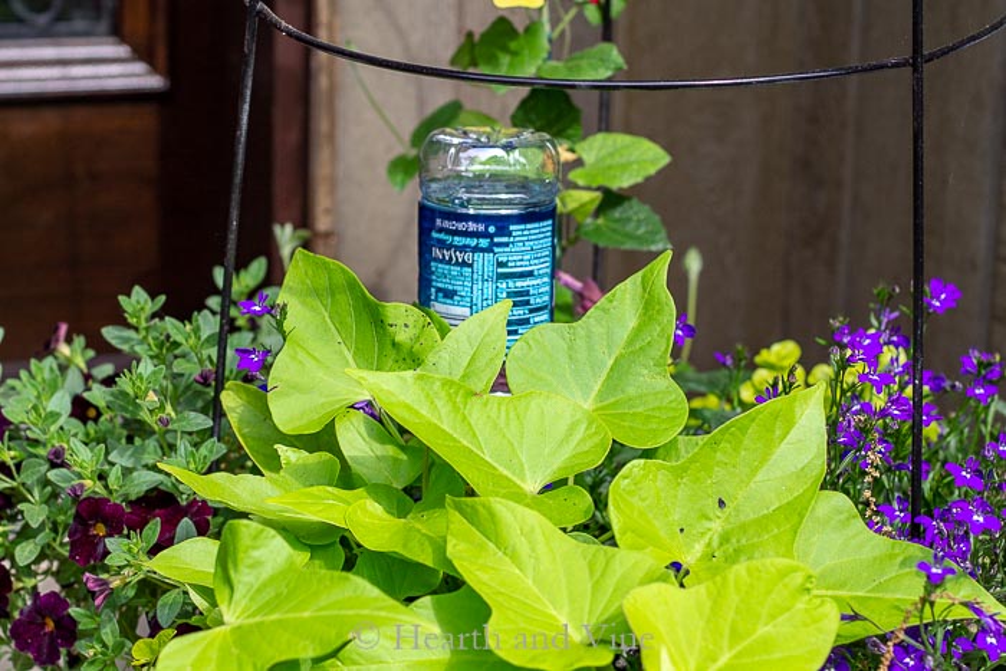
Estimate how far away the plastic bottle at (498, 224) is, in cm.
169.9
